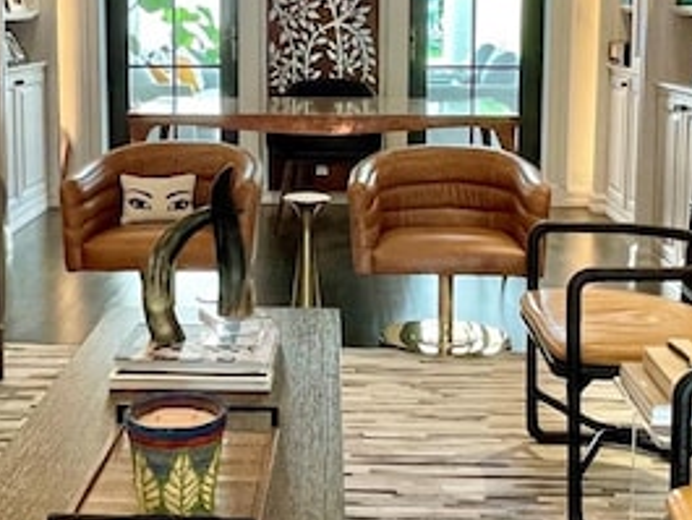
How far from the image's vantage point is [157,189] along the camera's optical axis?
14.6 ft

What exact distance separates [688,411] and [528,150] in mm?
5837

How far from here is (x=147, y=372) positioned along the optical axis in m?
2.43

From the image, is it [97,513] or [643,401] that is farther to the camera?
[643,401]

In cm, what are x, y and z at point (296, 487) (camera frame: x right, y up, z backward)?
(-8, -37, -201)

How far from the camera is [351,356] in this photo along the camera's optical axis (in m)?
4.34

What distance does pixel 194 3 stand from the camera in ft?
24.7

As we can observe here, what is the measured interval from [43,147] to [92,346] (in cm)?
449

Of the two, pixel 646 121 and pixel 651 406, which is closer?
pixel 651 406

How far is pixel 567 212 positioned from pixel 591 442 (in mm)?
4165

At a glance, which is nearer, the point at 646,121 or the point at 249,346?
the point at 249,346

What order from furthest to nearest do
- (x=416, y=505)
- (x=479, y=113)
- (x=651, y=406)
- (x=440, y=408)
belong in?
1. (x=479, y=113)
2. (x=440, y=408)
3. (x=416, y=505)
4. (x=651, y=406)

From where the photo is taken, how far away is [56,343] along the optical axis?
447 centimetres

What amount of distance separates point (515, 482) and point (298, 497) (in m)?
1.36

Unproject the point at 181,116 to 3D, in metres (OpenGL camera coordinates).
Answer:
(-0.67, 0.59, -4.89)

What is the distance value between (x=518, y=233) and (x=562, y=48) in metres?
3.41

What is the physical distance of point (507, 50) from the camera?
25.0 feet

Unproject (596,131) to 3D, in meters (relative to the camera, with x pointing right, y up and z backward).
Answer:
(1.55, 0.80, -7.48)

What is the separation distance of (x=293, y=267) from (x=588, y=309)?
2729 mm

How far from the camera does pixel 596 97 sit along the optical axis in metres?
7.43

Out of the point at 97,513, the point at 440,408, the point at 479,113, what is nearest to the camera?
the point at 97,513

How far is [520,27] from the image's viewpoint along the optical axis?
298 inches

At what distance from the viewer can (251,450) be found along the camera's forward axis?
2.15 metres
